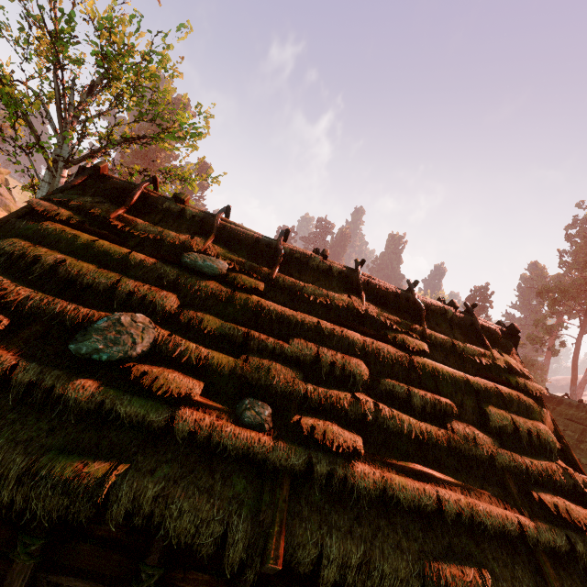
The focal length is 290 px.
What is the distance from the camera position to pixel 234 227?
7535mm

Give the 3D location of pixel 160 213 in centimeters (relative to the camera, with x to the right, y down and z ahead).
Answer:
(-324, -195, 713)

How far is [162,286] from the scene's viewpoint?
5543 mm

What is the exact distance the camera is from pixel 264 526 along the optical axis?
3479 mm

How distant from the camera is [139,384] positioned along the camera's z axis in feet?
13.6

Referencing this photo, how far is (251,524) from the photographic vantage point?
3.49 meters

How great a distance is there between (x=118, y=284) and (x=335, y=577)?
208 inches

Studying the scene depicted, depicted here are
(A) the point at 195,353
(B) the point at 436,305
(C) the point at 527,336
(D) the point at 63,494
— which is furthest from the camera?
(C) the point at 527,336

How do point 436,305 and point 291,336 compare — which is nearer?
point 291,336

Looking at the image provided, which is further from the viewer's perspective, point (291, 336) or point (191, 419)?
point (291, 336)

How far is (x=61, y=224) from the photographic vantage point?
5.92 m

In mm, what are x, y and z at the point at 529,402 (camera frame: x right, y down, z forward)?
(5312, 2445, 6602)

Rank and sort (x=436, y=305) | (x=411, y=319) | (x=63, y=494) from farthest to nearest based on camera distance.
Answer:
(x=436, y=305) → (x=411, y=319) → (x=63, y=494)

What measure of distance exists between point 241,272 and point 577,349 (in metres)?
56.9

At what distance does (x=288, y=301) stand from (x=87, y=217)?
4.64 m

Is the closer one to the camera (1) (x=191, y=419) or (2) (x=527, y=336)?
(1) (x=191, y=419)

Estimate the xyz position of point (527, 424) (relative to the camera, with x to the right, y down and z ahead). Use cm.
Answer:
(487, 272, 610)

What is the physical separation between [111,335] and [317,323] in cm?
381

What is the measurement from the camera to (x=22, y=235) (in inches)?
209

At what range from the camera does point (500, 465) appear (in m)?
5.29

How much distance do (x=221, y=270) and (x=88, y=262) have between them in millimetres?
2357

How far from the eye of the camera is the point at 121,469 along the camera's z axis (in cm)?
334

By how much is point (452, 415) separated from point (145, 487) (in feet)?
17.9
